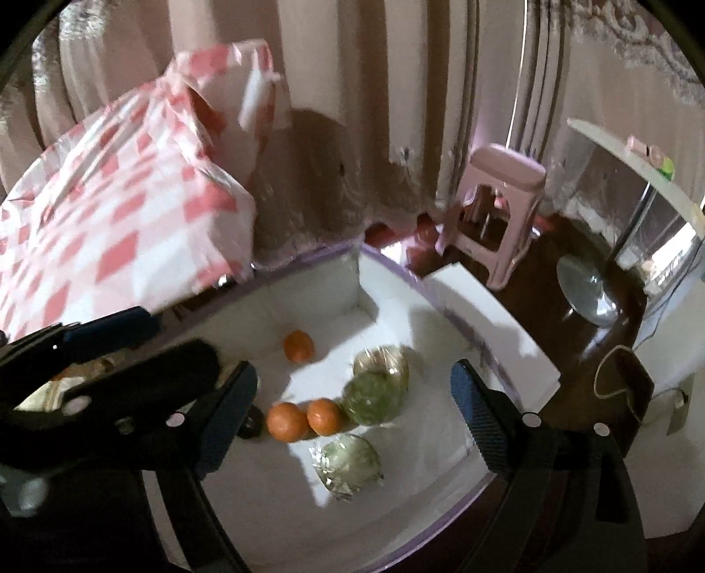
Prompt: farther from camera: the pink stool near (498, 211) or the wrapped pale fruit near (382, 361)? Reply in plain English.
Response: The pink stool is further away.

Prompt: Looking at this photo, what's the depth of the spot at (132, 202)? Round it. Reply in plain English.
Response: Roughly 24 centimetres.

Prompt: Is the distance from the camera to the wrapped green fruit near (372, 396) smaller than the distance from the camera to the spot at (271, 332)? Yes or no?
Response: Yes

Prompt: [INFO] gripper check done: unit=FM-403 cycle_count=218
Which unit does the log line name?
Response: The log line names unit FM-403.

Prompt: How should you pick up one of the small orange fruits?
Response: Gently, without squeezing hard

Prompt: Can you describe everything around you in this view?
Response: Black gripper fingers reach over a white, open container holding small orange fruits and round items in clear, shiny wrapping. A red and white checked cloth lies to the left, and long beige curtains hang behind. On the right, a pink plastic stool and a small round table on a metal stand sit on a dark, glossy floor.

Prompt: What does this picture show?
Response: It shows a robot gripper above a white container of orange fruits and plastic-wrapped round items, in a room with curtains and a pink stool.

